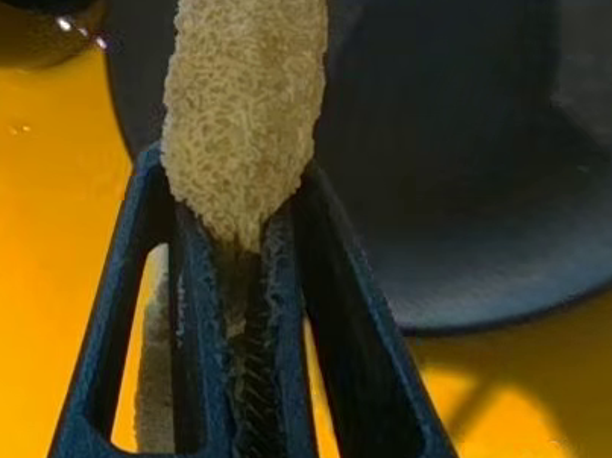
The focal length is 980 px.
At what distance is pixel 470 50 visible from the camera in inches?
10.89

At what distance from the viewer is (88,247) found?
33.2 cm

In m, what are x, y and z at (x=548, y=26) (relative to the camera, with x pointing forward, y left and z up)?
(0.273, -0.062, 0.054)

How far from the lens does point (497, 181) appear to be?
0.889 feet

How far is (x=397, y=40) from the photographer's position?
0.282 meters

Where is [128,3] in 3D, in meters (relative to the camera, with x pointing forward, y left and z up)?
(0.309, 0.058, 0.072)

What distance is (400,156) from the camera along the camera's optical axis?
279 mm

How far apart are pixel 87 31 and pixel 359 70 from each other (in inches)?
3.91

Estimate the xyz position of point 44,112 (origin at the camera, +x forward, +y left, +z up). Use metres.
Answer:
(0.344, 0.095, 0.042)

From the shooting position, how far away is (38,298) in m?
0.336

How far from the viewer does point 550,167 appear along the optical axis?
26.8 centimetres

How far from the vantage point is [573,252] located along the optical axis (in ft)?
0.855

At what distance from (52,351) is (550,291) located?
0.547 feet

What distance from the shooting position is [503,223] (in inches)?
10.58
